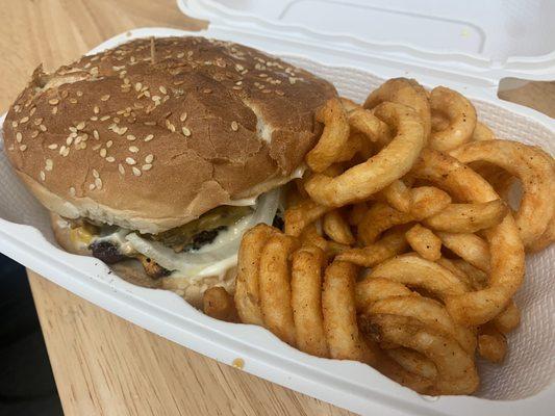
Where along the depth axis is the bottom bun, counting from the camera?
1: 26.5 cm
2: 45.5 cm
1
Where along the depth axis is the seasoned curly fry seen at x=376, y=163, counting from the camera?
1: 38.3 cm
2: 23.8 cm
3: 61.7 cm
2
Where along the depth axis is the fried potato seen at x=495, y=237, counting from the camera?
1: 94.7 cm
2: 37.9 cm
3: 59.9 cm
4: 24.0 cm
4
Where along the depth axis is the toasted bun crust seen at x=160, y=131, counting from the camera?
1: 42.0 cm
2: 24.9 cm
2
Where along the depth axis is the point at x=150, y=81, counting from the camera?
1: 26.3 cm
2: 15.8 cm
1
